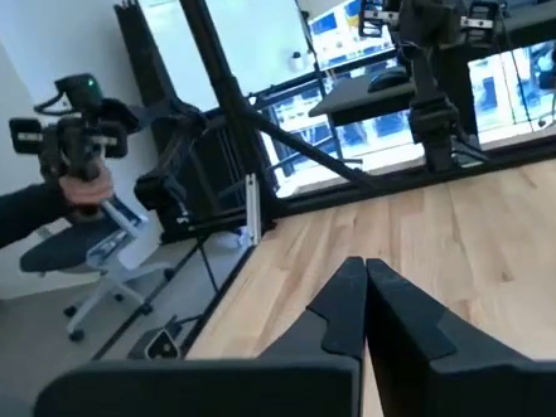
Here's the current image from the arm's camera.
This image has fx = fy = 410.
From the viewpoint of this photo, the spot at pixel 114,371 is 3.8 centimeters away.
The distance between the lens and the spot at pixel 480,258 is 48.8 centimeters.
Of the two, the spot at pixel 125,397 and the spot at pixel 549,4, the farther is the spot at pixel 549,4.
